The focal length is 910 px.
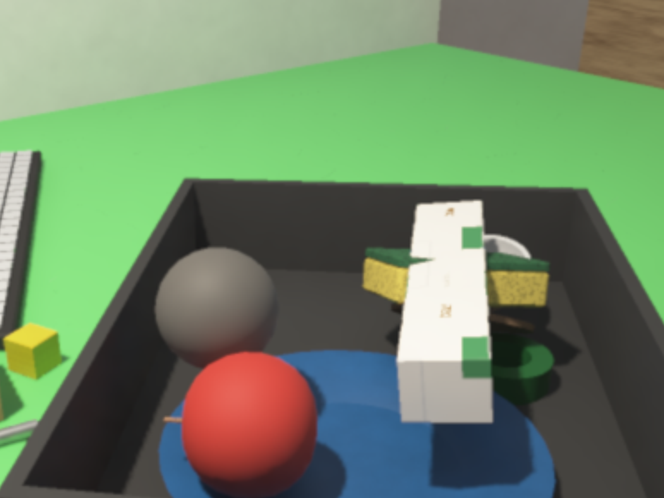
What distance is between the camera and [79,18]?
117.4 centimetres

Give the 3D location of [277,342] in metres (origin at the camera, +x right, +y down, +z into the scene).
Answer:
(-0.038, 0.064, 0.623)

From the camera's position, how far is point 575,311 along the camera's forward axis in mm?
674

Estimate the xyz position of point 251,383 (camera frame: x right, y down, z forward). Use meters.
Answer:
(-0.038, 0.064, 0.428)

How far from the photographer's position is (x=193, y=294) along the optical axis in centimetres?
46.0

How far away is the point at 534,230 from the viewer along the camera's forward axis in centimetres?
71.0

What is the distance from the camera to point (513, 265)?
560 mm

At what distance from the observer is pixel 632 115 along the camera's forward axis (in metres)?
1.174

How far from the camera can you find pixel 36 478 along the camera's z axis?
0.374 meters

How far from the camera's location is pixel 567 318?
67.0 centimetres

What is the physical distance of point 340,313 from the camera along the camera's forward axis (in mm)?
666
